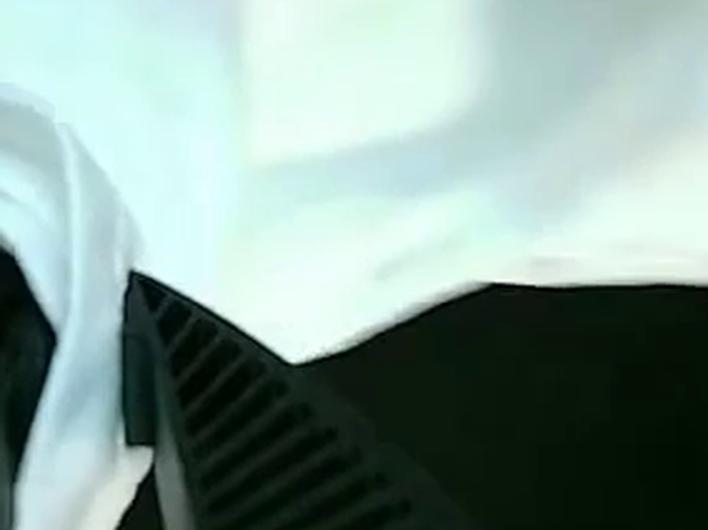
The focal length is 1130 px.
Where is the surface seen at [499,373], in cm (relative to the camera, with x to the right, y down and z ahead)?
(3.1, 2.3, 25.3)

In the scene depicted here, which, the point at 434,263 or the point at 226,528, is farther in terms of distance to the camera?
the point at 434,263

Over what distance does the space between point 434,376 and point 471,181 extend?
0.05 metres

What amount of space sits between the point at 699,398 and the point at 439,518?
0.19m

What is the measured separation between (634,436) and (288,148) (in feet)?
0.36

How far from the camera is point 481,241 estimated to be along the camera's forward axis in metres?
0.23

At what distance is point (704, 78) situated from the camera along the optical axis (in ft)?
0.77

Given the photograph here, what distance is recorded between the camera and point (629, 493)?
0.913 feet

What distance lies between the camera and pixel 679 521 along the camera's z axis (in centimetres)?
28.2

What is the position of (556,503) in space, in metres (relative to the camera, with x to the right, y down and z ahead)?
(0.046, 0.054, 0.274)

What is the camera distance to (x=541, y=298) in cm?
24.9

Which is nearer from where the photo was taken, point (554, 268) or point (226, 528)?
point (226, 528)

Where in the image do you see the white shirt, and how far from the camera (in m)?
[469,61], 0.229 m

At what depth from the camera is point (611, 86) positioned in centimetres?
23.3

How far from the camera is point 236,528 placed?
0.09 m

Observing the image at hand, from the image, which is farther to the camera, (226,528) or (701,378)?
(701,378)

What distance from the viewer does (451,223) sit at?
0.754ft

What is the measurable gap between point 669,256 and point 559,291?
23mm
